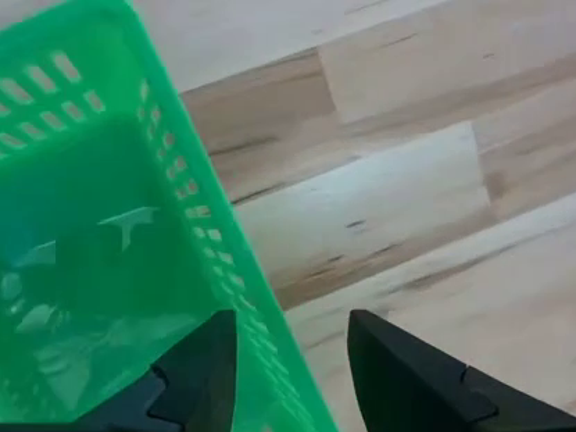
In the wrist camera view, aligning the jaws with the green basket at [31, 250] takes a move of 3 in left and 0 in up.
